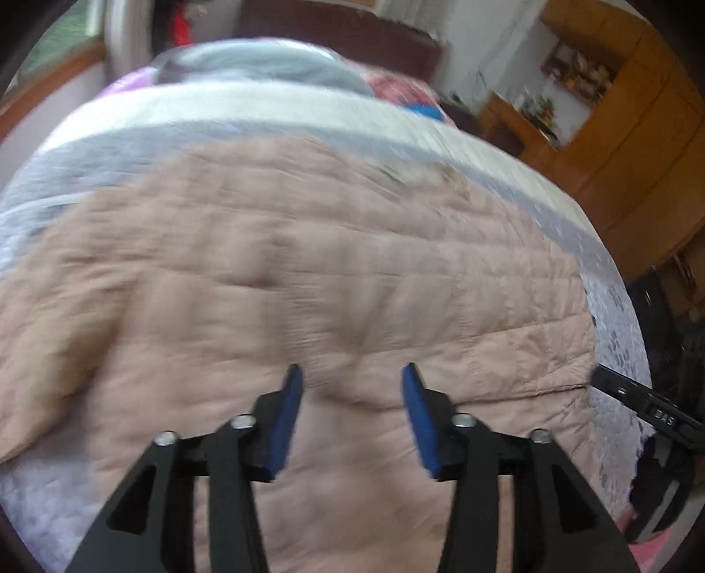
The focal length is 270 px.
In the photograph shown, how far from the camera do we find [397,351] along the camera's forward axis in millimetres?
175

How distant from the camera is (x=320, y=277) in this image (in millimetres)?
184

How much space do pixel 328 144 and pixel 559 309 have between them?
1.108 feet

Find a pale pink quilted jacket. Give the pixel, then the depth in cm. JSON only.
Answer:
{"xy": [309, 265], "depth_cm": 18.5}

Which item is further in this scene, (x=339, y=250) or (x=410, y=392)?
(x=339, y=250)

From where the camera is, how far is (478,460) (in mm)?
58

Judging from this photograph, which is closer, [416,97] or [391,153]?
[391,153]

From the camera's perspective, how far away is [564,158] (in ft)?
4.389

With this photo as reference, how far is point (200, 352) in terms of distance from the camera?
149mm

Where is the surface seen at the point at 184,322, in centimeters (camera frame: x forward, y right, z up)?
(15.4, -11.0, -1.5)

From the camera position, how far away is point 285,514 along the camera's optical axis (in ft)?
0.352

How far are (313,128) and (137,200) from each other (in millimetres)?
237

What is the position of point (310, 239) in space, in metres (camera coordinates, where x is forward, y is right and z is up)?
(0.197, -0.031, 0.045)

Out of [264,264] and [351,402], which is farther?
[264,264]

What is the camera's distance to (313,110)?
0.337m

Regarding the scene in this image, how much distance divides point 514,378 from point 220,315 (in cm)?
23.1

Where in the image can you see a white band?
[265, 106]

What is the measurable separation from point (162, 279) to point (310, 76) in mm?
714

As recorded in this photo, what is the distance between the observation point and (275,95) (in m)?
0.345
